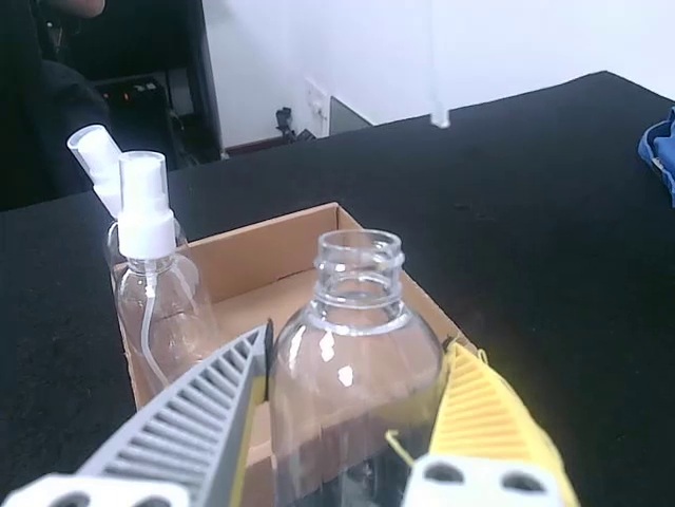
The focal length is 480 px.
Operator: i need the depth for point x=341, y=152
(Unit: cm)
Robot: 54.5
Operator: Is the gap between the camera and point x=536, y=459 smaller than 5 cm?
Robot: no
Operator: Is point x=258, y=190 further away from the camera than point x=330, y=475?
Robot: yes
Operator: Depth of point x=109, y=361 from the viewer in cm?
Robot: 31.3
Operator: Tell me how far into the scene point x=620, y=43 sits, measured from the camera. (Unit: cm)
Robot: 72.3
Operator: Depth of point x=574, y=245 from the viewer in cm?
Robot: 40.9
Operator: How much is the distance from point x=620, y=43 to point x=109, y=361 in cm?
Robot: 81.0
